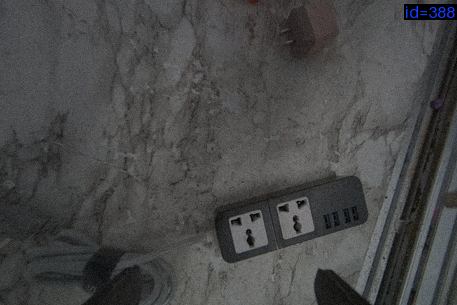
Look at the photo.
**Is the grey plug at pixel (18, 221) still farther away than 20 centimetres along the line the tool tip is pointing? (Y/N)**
N.

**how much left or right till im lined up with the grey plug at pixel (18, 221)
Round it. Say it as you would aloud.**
Twenty-two centimetres left.

